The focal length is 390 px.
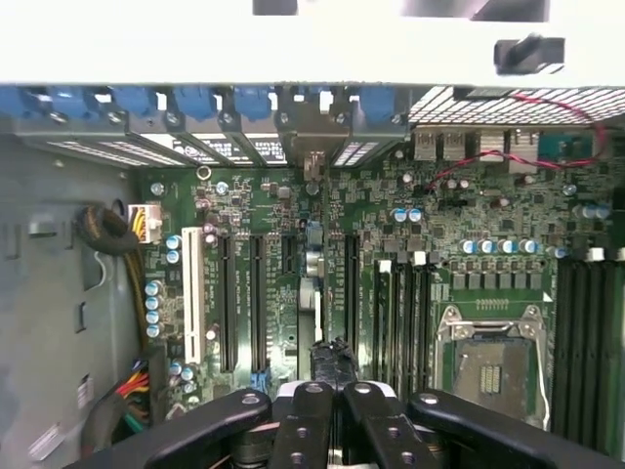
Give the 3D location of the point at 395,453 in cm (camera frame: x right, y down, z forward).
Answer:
(1.7, 4.3, 7.6)

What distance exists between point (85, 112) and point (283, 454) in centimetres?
12.5

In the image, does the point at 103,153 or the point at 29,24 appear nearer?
the point at 29,24

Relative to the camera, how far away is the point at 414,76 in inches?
3.91

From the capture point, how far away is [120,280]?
236 mm

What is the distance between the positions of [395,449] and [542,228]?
230 mm

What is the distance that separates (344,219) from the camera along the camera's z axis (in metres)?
0.25

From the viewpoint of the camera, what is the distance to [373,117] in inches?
5.33

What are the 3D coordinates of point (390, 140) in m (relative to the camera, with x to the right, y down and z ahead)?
(0.030, -0.038, 0.149)

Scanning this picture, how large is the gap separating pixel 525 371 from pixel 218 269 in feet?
0.72

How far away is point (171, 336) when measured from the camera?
0.25 meters

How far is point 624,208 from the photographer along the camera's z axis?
9.97 inches

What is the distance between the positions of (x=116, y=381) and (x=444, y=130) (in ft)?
0.81

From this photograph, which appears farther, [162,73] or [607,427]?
[607,427]

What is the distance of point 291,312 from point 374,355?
0.06 m

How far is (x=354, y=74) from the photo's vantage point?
9.9cm

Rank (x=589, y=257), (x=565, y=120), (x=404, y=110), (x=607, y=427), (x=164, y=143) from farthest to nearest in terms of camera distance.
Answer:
(x=607, y=427)
(x=589, y=257)
(x=565, y=120)
(x=164, y=143)
(x=404, y=110)

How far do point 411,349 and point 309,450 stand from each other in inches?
7.66

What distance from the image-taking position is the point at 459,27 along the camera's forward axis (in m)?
0.10

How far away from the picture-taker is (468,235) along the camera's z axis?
0.833 feet

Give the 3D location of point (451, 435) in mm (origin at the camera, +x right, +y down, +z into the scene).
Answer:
(34, 48, 93)

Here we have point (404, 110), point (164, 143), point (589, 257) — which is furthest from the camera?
point (589, 257)

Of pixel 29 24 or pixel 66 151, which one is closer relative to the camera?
pixel 29 24
